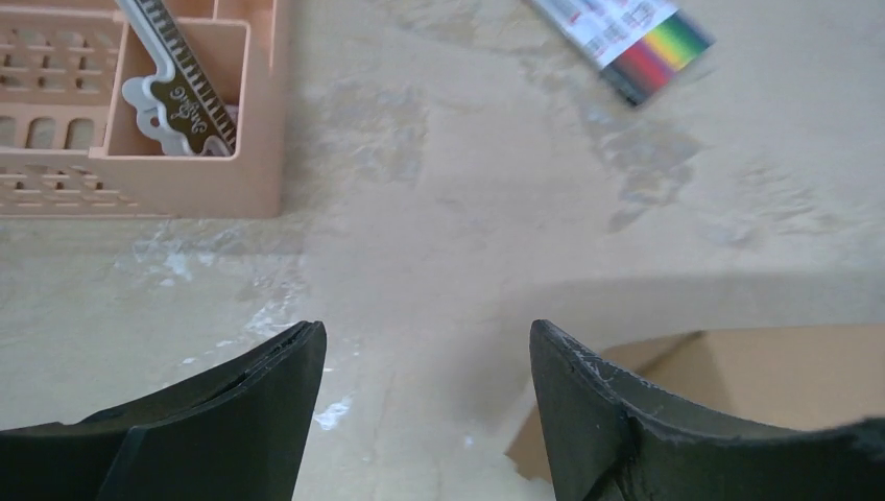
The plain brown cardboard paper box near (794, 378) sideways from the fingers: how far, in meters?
0.165 m right
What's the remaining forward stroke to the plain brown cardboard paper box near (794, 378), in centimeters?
About 1.3 cm
